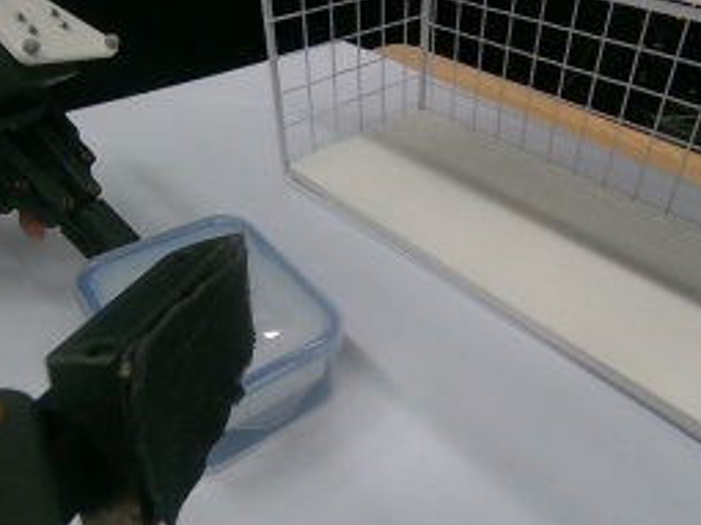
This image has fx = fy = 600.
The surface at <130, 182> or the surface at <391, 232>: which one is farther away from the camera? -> the surface at <130, 182>
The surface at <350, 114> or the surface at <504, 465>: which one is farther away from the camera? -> the surface at <350, 114>
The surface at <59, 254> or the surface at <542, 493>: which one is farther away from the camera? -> the surface at <59, 254>
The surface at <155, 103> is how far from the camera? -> 595 millimetres
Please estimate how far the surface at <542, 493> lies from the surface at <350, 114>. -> 399 millimetres
